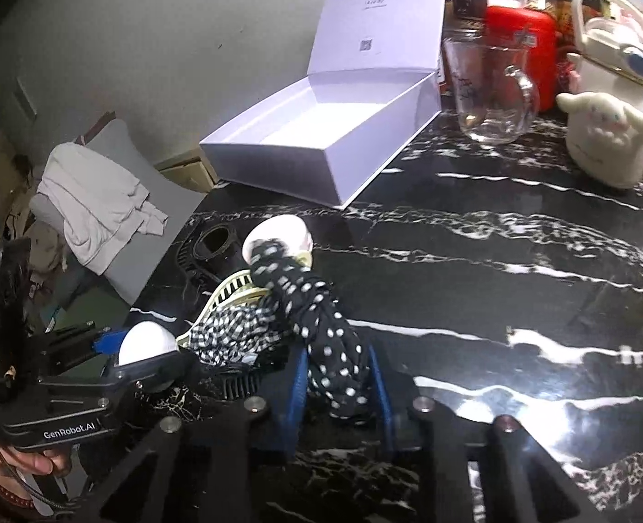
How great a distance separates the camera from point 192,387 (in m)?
0.17

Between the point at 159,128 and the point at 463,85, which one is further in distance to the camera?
the point at 159,128

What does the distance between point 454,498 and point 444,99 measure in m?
0.45

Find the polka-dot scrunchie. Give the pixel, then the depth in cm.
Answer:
(312, 322), 12.1 cm

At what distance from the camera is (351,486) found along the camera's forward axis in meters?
0.11

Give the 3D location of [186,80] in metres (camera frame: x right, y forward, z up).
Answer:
(-0.410, 0.647, 0.545)

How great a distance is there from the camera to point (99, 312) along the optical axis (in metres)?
0.68

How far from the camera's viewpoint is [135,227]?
0.75 meters

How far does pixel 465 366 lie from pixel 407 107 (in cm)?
25.1

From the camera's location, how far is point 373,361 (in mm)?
104

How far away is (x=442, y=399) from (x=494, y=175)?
19.8 centimetres

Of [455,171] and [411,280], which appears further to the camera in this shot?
[455,171]

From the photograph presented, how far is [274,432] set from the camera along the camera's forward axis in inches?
2.67

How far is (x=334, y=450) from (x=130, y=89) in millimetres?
1160

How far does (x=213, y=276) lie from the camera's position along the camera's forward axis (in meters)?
0.21

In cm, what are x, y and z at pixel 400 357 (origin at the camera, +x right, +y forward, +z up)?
(4.3, 14.4, -5.2)

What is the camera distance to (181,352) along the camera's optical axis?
0.17m

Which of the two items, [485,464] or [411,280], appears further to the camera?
[411,280]
